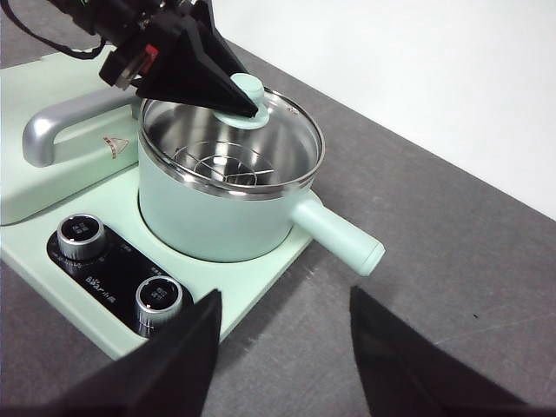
Relative to my fingertips, how far to the side is the pot at pixel <255, 197>?
(a) 2.3 cm right
(b) 2.3 cm left
-> b
How far does the hand have to reach forward to get level with the pot at pixel <255, 197>?
(a) 31.6 cm
(b) 108.5 cm
(c) 58.6 cm
(d) 17.1 cm
-> d
